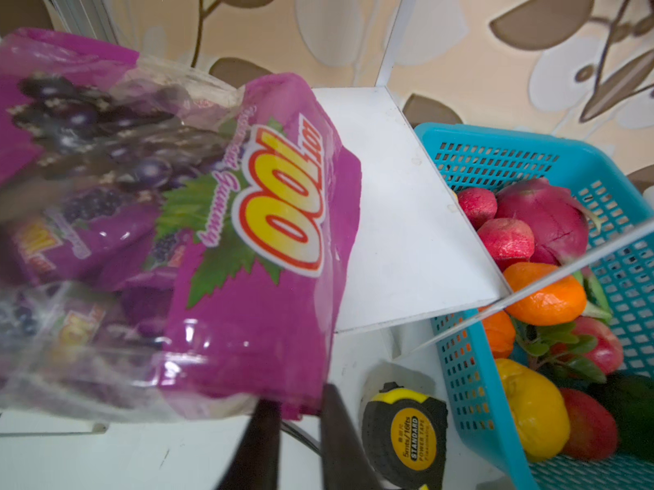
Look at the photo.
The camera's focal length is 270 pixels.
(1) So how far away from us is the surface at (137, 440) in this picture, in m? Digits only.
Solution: 0.219
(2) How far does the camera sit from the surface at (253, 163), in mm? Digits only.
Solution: 95
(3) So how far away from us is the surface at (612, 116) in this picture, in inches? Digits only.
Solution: 14.3
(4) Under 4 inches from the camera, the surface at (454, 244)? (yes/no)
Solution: No
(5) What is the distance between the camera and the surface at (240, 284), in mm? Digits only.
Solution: 75
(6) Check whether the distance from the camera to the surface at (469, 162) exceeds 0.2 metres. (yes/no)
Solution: Yes
